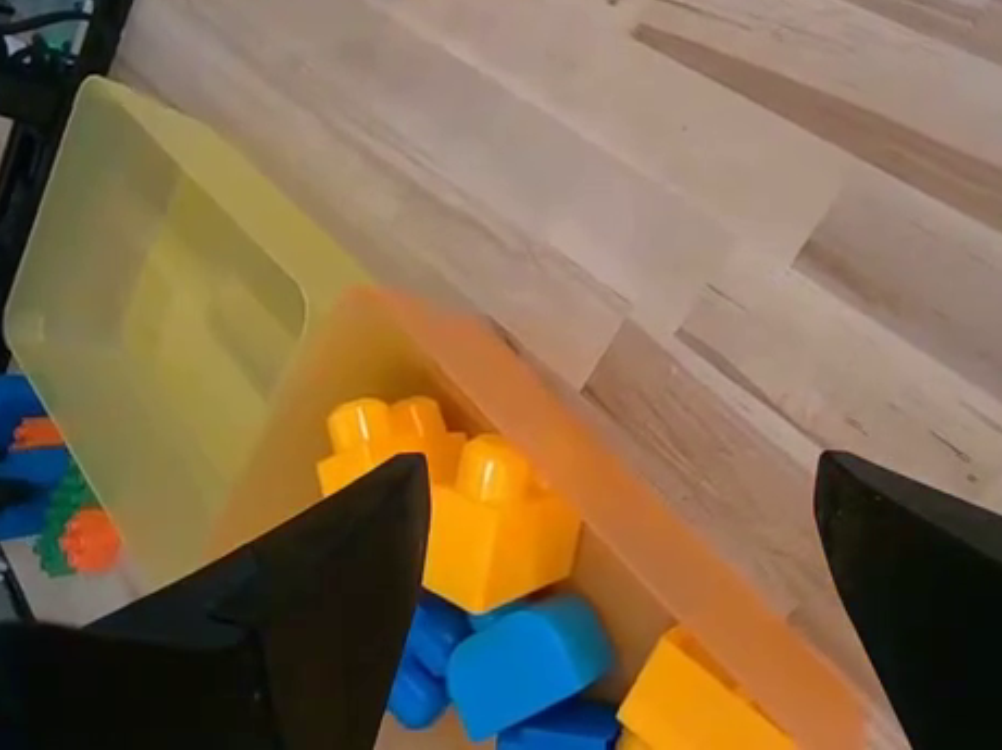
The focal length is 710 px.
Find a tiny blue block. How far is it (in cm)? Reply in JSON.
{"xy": [529, 661], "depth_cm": 26.3}
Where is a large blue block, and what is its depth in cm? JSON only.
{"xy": [442, 629], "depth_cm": 30.3}
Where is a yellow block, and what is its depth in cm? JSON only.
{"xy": [687, 709], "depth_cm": 23.6}
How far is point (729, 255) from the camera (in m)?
0.27
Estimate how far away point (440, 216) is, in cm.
34.7
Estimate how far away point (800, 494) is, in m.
0.25
